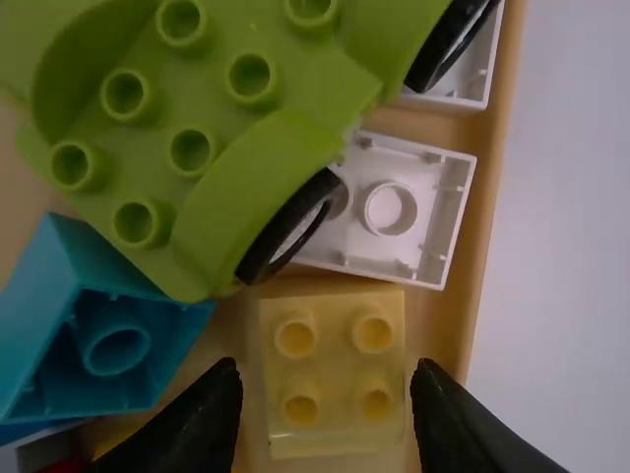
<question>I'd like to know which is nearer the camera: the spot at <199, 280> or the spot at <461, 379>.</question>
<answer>The spot at <199, 280>.</answer>
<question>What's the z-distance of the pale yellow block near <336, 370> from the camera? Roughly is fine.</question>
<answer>0.08 m.</answer>
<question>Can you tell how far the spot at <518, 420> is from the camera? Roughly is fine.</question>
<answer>0.11 m.</answer>
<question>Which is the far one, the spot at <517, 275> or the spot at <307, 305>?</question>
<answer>The spot at <517, 275>.</answer>
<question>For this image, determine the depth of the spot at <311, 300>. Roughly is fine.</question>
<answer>0.08 m.</answer>
